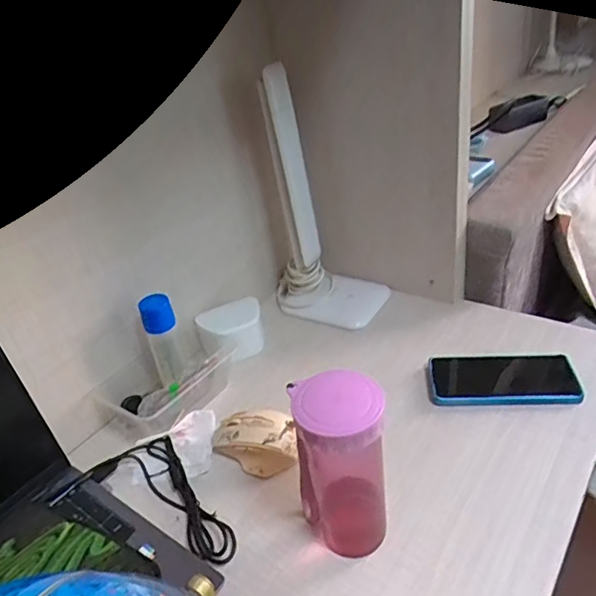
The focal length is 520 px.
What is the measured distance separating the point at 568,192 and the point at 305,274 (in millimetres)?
526

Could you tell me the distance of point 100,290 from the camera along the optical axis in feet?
2.06

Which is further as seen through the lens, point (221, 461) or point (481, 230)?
point (481, 230)

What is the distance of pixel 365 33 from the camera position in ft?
2.20

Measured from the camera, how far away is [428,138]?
67.4cm

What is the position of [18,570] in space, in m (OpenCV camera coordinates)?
(-0.248, 0.243, 0.467)

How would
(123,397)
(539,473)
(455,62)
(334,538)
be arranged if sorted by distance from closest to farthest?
(334,538), (539,473), (455,62), (123,397)

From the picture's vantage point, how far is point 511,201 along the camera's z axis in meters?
0.75

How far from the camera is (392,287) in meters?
0.83

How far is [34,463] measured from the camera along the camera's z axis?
582 mm

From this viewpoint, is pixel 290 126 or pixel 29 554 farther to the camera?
pixel 290 126

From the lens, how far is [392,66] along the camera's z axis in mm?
668

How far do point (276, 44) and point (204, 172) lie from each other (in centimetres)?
20.9

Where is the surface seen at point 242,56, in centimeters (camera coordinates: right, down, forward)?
(-7.6, -33.3, 72.2)

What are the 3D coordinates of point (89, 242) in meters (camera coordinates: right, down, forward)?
(-0.241, -0.064, 0.607)

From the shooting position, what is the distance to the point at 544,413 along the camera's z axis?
58.6 centimetres

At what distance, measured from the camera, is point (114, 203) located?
2.031 ft

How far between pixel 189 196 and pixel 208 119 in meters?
0.10

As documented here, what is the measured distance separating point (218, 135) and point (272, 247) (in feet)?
0.67

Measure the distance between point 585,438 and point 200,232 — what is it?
0.53 metres

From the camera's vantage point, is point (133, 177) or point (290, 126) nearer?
point (133, 177)

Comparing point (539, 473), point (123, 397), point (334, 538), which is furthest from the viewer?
point (123, 397)

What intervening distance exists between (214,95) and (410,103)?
0.25 meters
